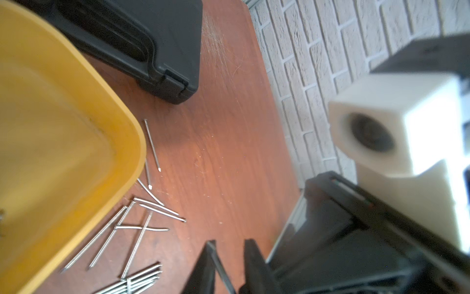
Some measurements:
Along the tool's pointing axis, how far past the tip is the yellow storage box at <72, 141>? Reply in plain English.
Around 0.099 meters to go.
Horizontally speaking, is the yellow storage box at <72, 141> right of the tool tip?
No
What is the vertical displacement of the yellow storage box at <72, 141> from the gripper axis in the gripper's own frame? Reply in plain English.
Nudge it 0.018 meters up.
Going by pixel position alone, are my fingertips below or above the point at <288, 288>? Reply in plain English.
The fingertips appear above the point at <288, 288> in the image.
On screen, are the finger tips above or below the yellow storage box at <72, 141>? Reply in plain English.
The finger tips appear below the yellow storage box at <72, 141> in the picture.
